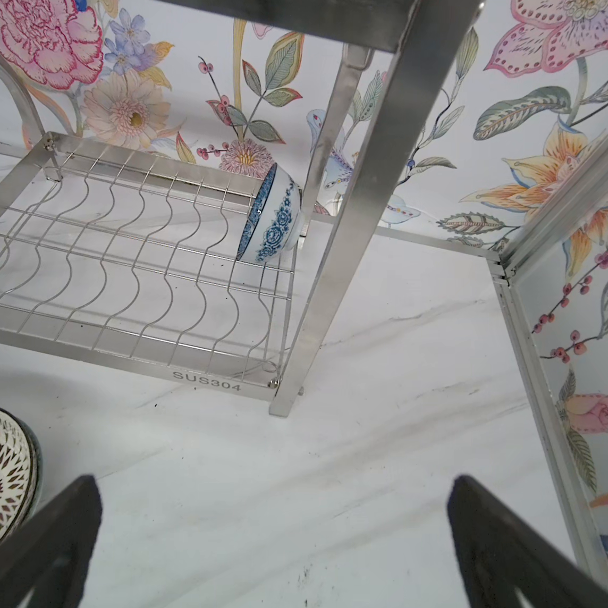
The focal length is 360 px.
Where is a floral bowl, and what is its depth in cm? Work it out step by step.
Pixel: (276, 220)
Edge pixels: (255, 263), (294, 181)
Apparent size = sqrt((294 - 255)^2 + (263 - 181)^2) = 91 px
Physical size ≈ 9.7 cm
Depth = focal length * physical size / apparent size = 360 * 9.7 / 91 = 38.4 cm
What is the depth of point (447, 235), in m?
0.613
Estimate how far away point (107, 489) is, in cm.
32.6
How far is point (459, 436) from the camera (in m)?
0.399
